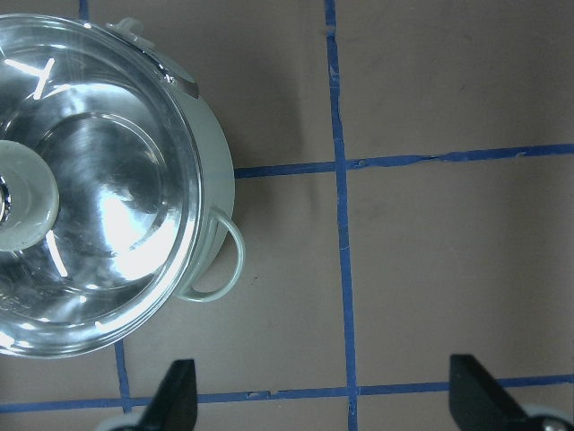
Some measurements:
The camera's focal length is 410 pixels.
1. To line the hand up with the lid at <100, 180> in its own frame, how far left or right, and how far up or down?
Left 18.4 centimeters / up 7.1 centimeters.
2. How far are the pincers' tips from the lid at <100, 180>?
About 29.9 centimeters.
